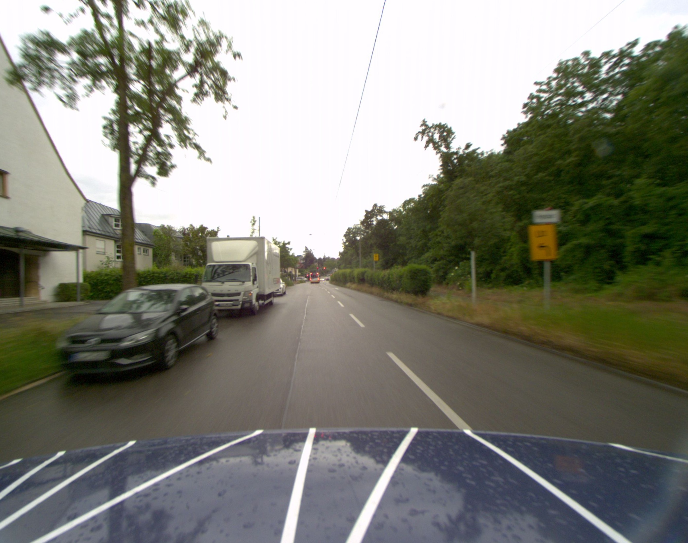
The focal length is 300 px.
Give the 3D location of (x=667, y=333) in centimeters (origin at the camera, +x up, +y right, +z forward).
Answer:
(-98, 501, 528)

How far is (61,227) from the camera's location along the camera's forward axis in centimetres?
1592

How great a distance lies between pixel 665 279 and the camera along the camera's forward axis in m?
11.5

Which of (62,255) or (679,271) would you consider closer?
(679,271)

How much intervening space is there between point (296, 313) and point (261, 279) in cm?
216

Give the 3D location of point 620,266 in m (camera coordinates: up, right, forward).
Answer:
(0.18, 11.85, 14.45)

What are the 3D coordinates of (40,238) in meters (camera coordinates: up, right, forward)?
(1.70, -15.84, 14.10)

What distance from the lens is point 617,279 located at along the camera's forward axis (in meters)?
13.3

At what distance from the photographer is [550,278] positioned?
57.5 feet

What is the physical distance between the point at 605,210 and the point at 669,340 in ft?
41.3

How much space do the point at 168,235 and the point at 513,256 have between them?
3209 centimetres

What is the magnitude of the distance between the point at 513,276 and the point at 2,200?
2790 cm

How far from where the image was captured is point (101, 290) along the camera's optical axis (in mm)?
19649

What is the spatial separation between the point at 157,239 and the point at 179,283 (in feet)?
50.6

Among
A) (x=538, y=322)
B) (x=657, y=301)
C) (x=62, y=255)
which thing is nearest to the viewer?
(x=538, y=322)

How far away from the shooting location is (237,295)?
10981mm

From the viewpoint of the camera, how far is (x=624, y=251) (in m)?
14.4

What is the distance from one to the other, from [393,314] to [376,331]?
4110mm

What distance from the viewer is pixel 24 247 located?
11949mm

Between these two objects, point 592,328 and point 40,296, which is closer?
point 592,328

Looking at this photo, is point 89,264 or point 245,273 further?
point 89,264

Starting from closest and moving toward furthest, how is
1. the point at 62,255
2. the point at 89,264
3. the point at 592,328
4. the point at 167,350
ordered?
the point at 167,350, the point at 592,328, the point at 62,255, the point at 89,264

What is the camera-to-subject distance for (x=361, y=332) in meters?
8.53
